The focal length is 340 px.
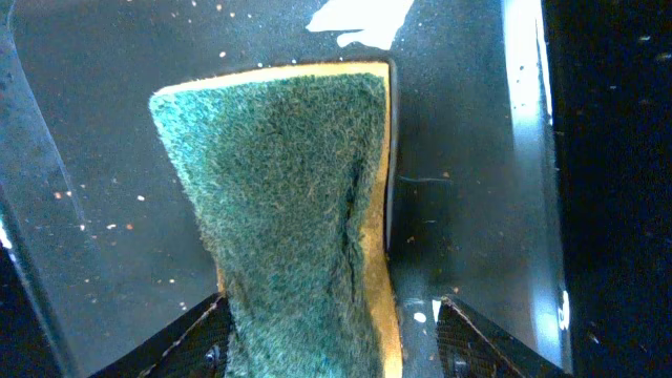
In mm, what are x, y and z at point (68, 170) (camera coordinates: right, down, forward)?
(-81, -5, 104)

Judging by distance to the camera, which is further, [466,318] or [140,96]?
[140,96]

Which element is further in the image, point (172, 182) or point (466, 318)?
point (172, 182)

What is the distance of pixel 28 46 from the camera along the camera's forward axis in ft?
0.314

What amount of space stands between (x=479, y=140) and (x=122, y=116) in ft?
0.338

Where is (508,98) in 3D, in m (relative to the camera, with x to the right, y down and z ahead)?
(0.047, -0.024, 0.090)

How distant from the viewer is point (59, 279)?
0.112 meters

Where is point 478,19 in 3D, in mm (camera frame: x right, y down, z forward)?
(37, -43, 86)

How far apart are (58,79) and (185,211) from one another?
0.052 metres

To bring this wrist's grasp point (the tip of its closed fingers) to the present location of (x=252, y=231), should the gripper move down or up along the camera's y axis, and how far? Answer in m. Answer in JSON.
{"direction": "up", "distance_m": 0.023}

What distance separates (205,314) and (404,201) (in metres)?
0.060

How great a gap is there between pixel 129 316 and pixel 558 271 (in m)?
0.137

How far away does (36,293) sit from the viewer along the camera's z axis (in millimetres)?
113

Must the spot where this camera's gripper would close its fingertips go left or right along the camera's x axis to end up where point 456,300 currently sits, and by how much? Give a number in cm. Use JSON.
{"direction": "right", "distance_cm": 3.1}

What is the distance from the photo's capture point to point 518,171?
95 millimetres

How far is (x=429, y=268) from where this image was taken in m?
0.103

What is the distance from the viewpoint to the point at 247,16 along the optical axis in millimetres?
92

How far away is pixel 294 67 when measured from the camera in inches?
3.47

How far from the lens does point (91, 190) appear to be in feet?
0.345

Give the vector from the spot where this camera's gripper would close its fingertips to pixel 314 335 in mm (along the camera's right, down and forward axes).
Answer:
(-5, 7, 2)

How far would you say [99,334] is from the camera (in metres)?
0.117

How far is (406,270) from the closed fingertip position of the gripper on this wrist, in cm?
2.6

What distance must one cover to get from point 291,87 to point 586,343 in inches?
4.36
